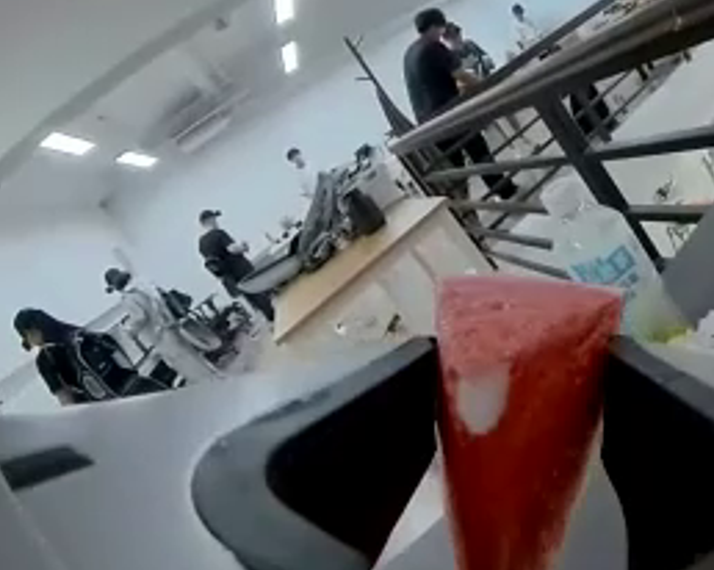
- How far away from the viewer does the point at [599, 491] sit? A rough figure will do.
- 32 cm.
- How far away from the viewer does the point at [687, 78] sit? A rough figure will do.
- 238 cm.
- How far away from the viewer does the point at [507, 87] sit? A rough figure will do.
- 84 cm.
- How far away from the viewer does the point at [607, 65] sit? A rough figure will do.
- 51 cm.
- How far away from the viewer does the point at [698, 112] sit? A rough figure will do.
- 241 cm.
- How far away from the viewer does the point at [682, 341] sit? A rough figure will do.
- 27 cm.
